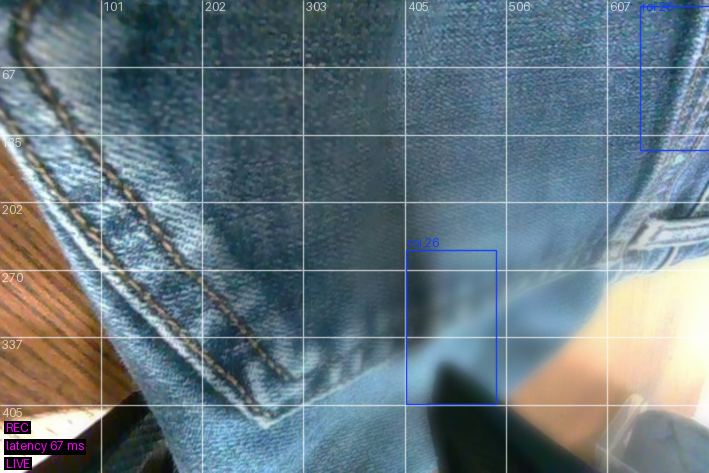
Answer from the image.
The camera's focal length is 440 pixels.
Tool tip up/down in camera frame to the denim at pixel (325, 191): up
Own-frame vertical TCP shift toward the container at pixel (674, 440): down
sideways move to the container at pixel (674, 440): right 29.0 cm
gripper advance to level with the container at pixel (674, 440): 16.7 cm
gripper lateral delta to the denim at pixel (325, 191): right 0.3 cm
